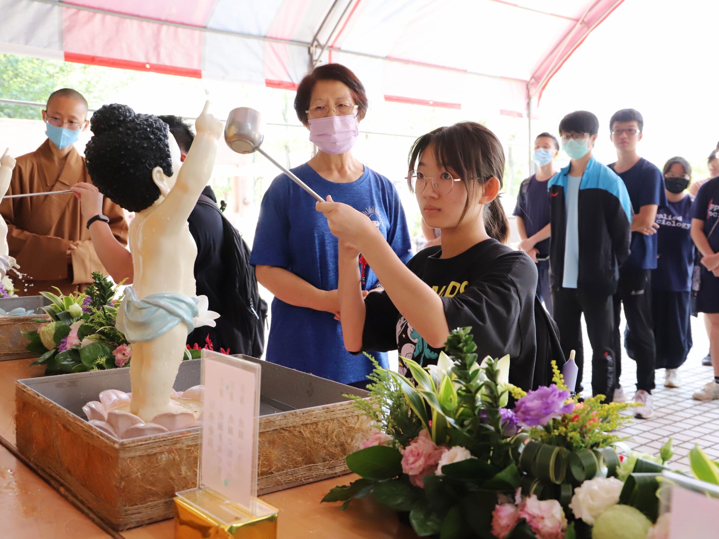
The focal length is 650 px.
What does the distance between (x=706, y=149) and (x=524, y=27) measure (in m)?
4.12

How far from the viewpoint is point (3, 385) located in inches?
55.7

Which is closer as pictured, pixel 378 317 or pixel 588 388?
pixel 378 317

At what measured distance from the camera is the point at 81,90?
573cm

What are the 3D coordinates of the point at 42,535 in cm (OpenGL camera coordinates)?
(-36, -30, -74)

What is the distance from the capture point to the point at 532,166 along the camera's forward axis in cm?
609

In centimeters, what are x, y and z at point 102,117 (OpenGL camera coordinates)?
(-38, 23, -97)

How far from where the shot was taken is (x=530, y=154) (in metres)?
6.15

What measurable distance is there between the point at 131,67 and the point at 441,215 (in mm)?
3298

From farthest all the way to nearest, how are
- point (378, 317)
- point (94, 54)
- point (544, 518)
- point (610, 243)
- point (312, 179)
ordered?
point (94, 54) > point (610, 243) > point (312, 179) > point (378, 317) > point (544, 518)

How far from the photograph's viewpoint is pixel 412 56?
500 centimetres

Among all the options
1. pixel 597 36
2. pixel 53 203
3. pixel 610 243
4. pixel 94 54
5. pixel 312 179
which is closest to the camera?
pixel 312 179

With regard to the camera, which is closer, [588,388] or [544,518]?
[544,518]

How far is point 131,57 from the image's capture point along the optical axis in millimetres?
3834

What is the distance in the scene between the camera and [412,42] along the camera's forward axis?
495cm

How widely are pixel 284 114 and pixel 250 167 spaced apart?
0.59 metres

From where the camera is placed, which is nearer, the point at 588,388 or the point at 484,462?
the point at 484,462

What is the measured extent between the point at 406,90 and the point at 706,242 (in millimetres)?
2442

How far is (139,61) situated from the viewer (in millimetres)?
3857

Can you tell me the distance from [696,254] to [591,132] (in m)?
1.66

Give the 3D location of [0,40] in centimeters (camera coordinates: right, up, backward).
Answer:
(-187, 119, -340)

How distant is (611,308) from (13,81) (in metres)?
5.63

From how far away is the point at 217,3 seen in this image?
3957 mm
